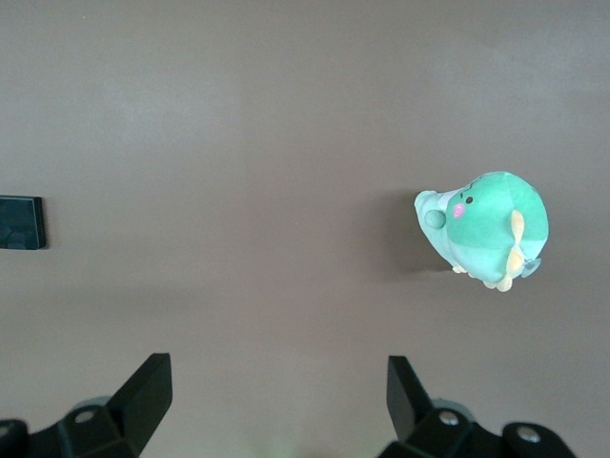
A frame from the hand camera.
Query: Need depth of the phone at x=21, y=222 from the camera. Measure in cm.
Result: Roughly 56.9 cm.
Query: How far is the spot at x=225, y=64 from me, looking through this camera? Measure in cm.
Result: 52.4 cm.
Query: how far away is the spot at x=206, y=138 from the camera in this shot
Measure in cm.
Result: It's 54.7 cm away.
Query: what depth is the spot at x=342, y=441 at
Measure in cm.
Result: 65.5 cm from the camera.
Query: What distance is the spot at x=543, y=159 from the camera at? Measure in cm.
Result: Estimated at 53.7 cm.
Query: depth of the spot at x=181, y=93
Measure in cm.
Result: It's about 53.5 cm away.
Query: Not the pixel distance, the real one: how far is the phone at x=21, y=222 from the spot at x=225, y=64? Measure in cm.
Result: Roughly 40.1 cm.
